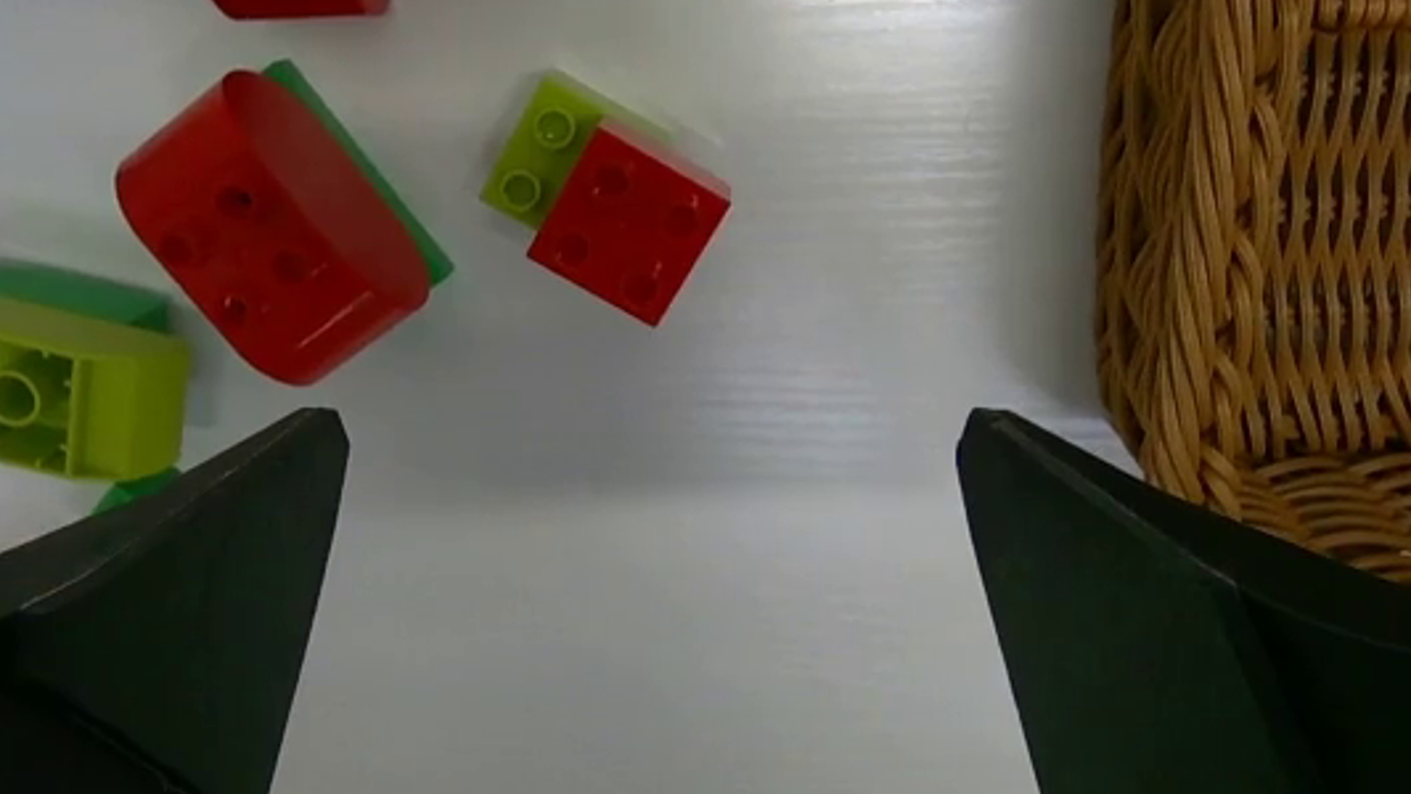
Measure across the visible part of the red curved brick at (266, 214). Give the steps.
True span: about 6.0 cm
Edge pixels: (184, 111), (369, 343)
Span in the image = sqrt((369 - 184)^2 + (343 - 111)^2) = 297 px
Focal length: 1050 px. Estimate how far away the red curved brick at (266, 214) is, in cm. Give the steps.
Distance from the camera = focal length * true span / span in the image = 1050 * 6.0 / 297 = 21.2 cm
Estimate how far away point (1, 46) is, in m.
0.245
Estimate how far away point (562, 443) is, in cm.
26.7
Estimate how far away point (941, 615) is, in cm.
27.6
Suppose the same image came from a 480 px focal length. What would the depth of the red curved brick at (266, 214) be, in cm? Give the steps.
Distance from the camera = focal length * true span / span in the image = 480 * 6.0 / 297 = 9.7 cm
